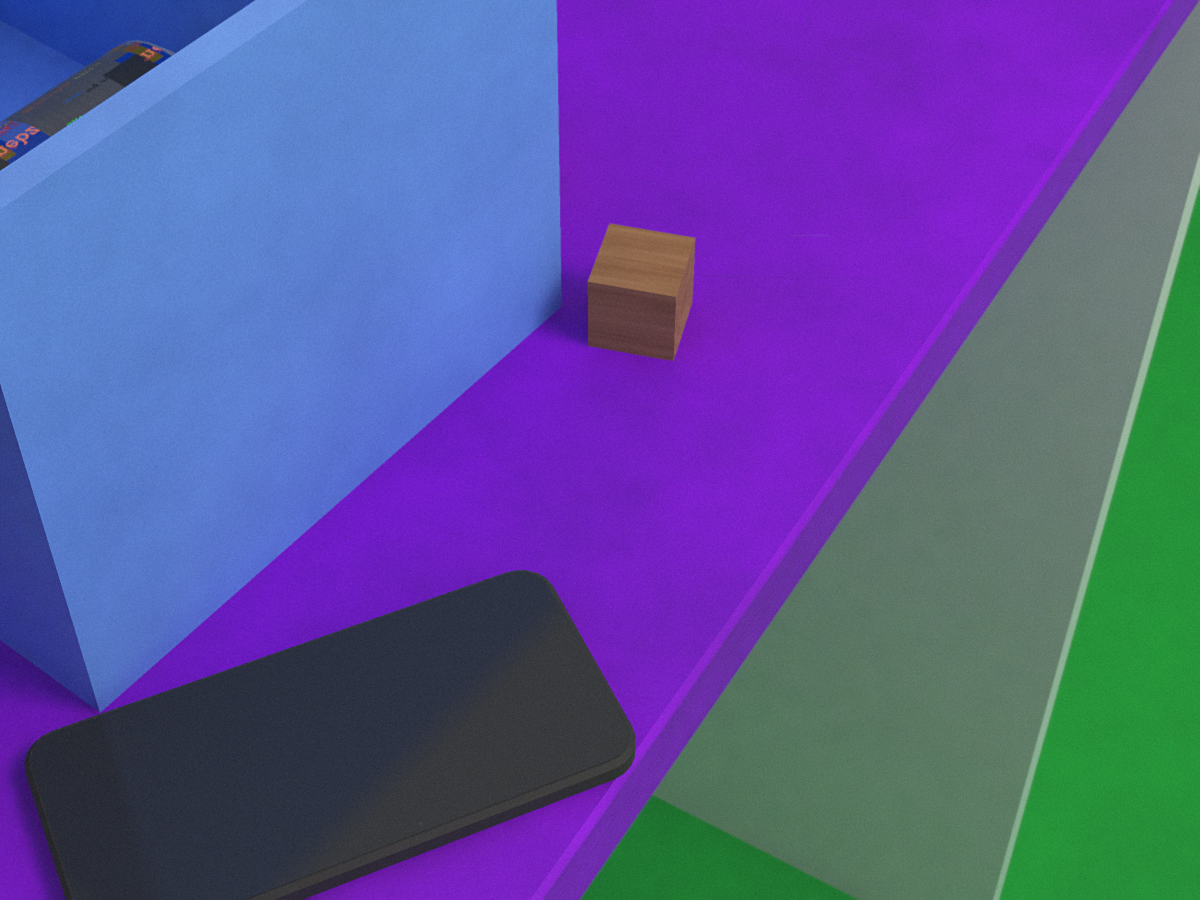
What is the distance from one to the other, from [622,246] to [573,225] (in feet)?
0.171

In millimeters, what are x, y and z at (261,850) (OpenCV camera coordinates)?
(-85, 100, 519)

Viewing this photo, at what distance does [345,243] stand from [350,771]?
0.454 ft

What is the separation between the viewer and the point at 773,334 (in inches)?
25.82

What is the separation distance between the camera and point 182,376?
51.8 cm

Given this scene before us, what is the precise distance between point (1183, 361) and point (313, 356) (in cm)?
141.0

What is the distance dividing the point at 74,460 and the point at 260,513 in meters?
0.086

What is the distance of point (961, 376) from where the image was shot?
1078 mm

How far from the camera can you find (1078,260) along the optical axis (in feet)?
3.235

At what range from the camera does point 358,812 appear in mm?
527

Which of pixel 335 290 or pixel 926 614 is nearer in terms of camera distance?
pixel 335 290

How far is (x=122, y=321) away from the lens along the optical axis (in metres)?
0.488

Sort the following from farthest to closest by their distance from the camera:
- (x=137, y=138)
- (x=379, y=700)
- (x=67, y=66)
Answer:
(x=67, y=66) → (x=379, y=700) → (x=137, y=138)

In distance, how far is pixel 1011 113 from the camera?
73.1cm

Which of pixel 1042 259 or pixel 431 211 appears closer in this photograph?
pixel 431 211

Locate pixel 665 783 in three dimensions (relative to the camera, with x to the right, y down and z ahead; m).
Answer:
(0.048, 0.243, 1.512)

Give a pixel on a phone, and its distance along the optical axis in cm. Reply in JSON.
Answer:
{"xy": [334, 753], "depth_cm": 53.9}

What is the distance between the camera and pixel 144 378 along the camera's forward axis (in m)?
0.505
